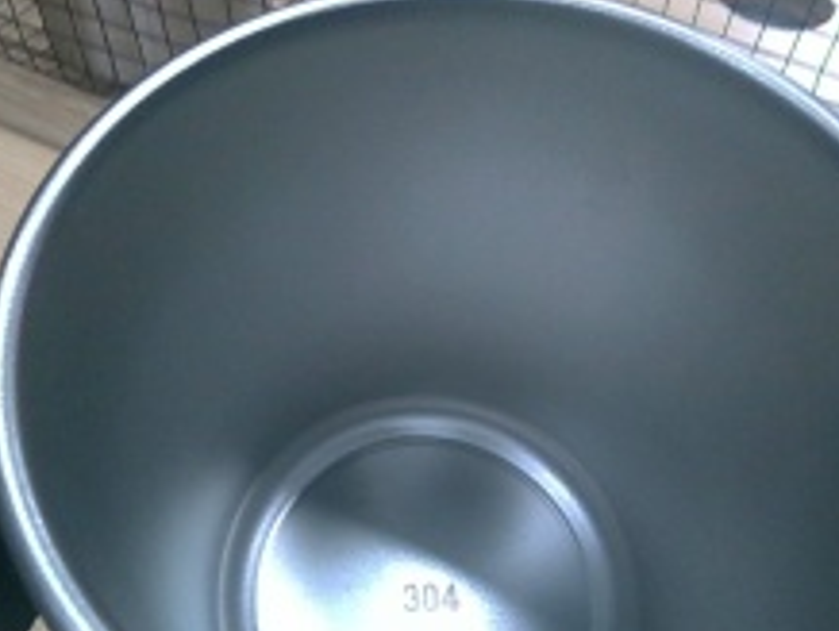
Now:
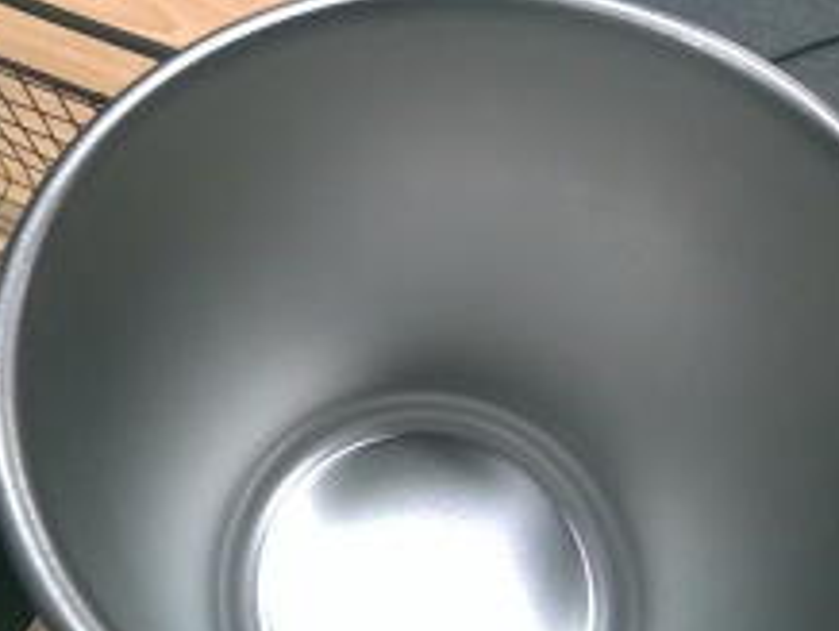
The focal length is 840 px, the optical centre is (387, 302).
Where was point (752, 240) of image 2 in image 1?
moved
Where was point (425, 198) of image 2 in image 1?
moved
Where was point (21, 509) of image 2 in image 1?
on the gripper
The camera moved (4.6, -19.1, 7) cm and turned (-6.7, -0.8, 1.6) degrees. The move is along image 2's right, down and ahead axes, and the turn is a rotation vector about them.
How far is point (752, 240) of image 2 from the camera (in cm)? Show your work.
Match in image 1: it moved, so can't triangulate
Estimated depth: about 8.5 cm
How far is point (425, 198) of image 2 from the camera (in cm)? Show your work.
Match in image 1: it moved, so can't triangulate
Estimated depth: about 9.6 cm
